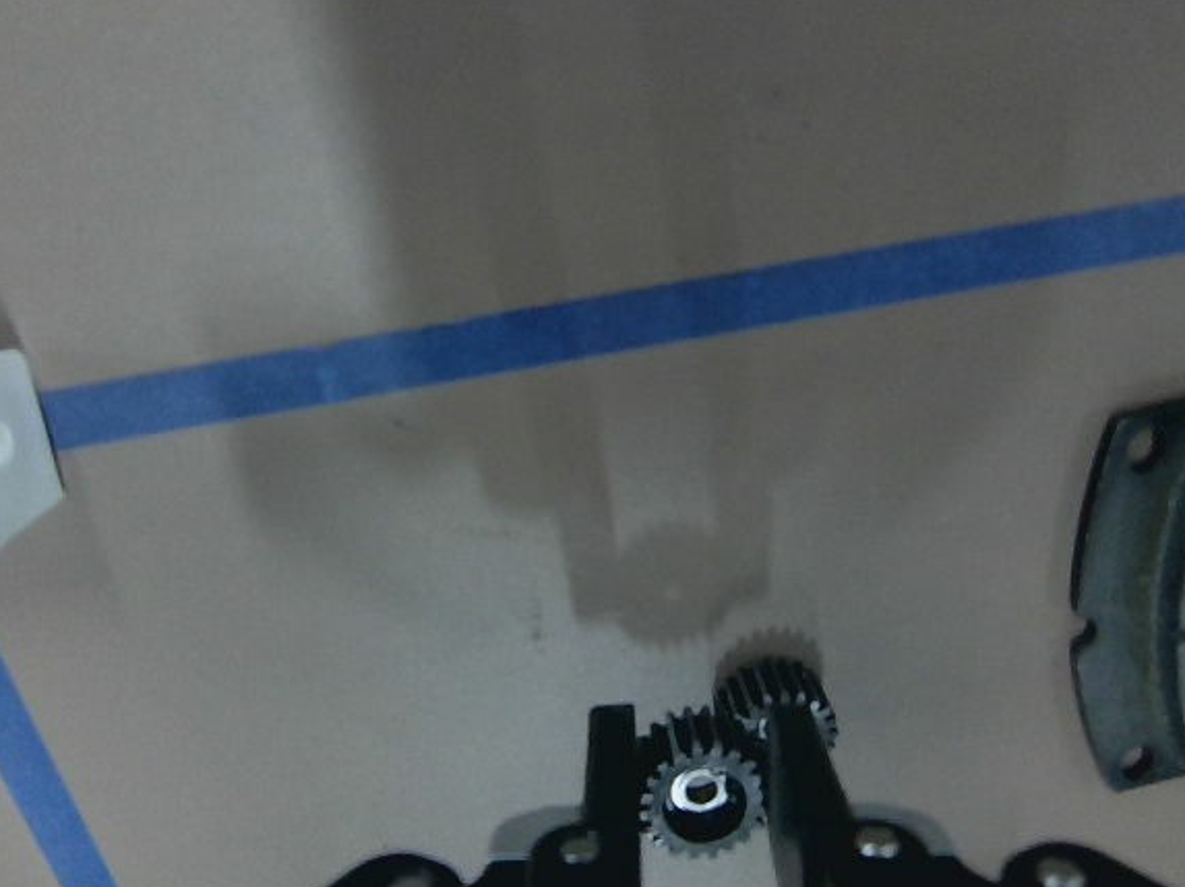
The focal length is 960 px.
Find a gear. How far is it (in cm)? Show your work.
Pixel: (700, 805)
Endpoints: (703, 708), (703, 854)
Apparent span = 854 - 708 = 146 px
Actual span ~ 2.4 cm
Depth = focal length * actual span / apparent span = 960 * 2.4 / 146 = 15.8 cm
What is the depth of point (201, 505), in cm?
15.7
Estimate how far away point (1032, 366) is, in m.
0.17
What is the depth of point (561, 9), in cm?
13.5
